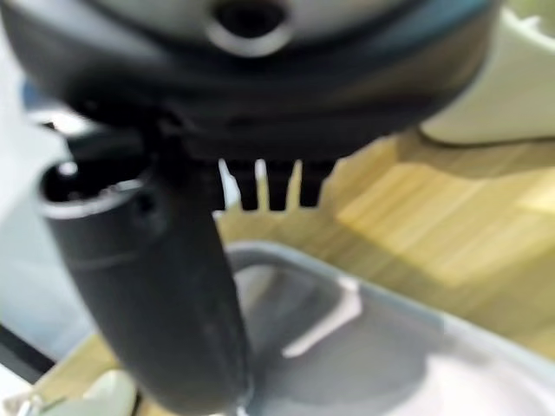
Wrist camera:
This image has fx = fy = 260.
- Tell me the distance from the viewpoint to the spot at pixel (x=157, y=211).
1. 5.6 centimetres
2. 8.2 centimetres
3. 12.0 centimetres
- 1
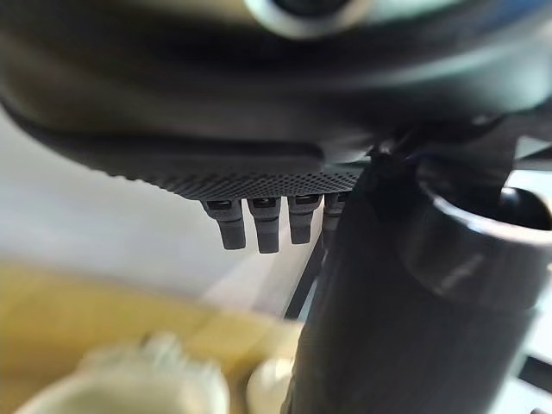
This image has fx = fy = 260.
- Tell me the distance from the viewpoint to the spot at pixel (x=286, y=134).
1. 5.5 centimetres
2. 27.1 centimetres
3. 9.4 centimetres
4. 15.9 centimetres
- 1
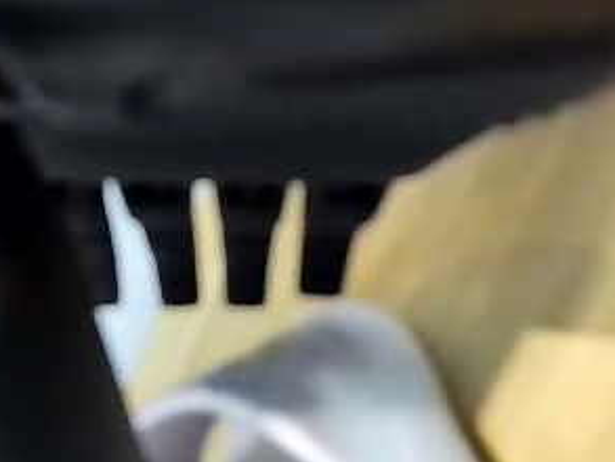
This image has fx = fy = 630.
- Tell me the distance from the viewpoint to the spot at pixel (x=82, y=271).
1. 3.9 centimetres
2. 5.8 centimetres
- 2
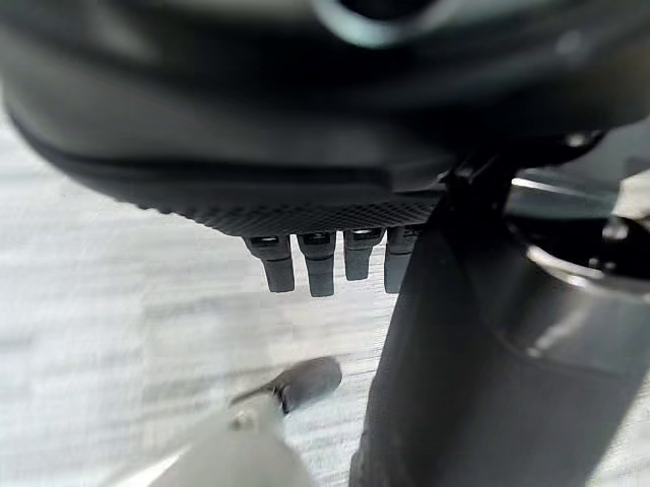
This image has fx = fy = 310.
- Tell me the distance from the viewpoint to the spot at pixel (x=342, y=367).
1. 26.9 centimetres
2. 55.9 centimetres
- 2
